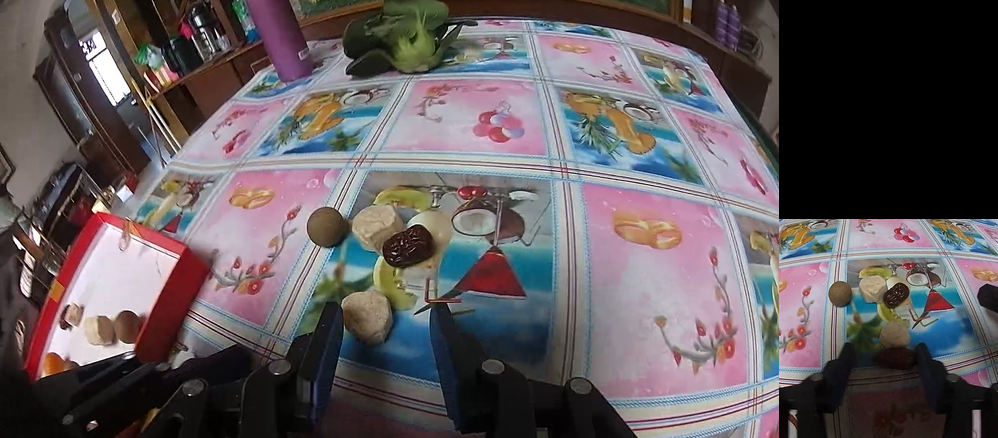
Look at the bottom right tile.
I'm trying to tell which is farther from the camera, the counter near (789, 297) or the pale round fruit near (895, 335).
the counter

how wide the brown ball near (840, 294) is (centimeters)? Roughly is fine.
around 2 centimeters

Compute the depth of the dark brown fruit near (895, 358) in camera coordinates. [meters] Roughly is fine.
around 0.11 meters

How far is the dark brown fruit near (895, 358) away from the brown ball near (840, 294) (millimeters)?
around 72 millimeters

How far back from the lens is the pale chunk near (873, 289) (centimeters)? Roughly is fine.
around 14 centimeters

